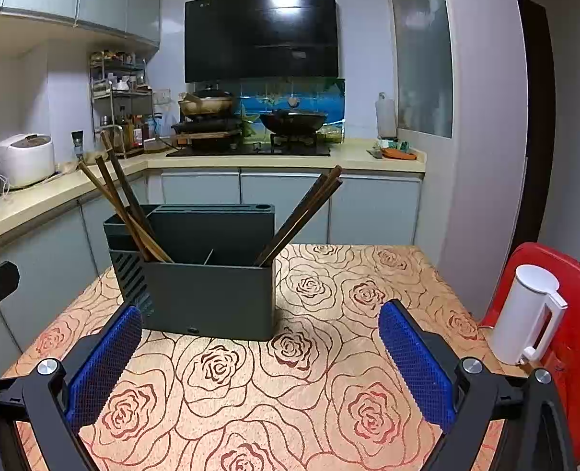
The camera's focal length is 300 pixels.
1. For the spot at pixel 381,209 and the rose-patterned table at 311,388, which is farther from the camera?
The spot at pixel 381,209, by depth.
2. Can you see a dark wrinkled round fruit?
No.
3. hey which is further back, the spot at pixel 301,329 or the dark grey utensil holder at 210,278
The spot at pixel 301,329 is deeper.
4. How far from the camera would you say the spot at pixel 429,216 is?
1048 mm or so.
